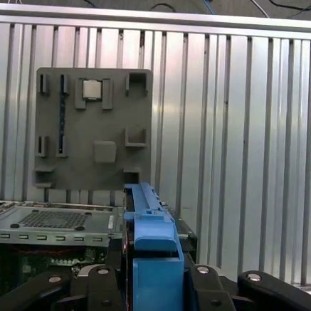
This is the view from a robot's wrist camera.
Not the length, the width: how wide is the small square chip near (92, 89)? Tell me briefly.
roughly 3.2 cm
What's the distance between the grey fixture plate near (94, 130) and the small square chip near (92, 89)? Tell me briefly.
Roughly 7.3 cm in a straight line.
